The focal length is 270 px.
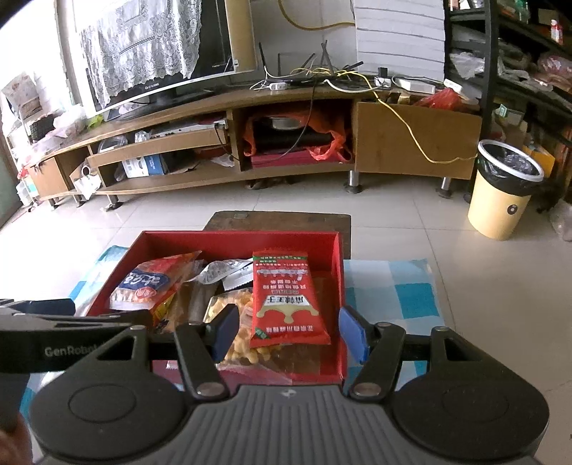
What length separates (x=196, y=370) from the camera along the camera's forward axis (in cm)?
6.4

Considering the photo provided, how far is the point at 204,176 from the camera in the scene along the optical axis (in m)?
0.93

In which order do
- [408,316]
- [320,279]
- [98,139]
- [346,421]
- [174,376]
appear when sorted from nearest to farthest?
[346,421] → [174,376] → [408,316] → [320,279] → [98,139]

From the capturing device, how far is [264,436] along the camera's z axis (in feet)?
0.14

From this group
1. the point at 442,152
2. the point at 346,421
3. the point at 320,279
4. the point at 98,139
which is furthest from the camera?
the point at 98,139

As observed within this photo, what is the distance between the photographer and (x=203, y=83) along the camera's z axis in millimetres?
984

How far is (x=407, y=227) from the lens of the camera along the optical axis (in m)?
0.80

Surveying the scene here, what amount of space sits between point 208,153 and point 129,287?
0.89 m

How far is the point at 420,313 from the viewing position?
0.29 metres

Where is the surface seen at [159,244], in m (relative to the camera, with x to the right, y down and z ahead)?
(-0.184, -0.006, 0.351)

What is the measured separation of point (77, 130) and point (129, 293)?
4.711 ft

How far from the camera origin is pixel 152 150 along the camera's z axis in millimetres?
834

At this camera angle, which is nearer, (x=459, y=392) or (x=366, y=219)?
(x=459, y=392)

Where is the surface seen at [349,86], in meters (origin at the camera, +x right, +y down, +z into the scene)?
(0.189, -0.507, 0.706)

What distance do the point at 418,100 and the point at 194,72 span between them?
80.9 cm

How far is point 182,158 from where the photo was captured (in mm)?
1033

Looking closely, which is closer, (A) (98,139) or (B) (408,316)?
(B) (408,316)

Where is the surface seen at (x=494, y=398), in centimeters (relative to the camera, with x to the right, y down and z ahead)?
(4.9, 3.6, 4.2)

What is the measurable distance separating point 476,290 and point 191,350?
0.75 meters

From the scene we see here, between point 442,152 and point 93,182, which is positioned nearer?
point 442,152

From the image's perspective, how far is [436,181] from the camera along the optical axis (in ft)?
3.23

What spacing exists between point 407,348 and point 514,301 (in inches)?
29.70

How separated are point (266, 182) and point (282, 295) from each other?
85.3 centimetres
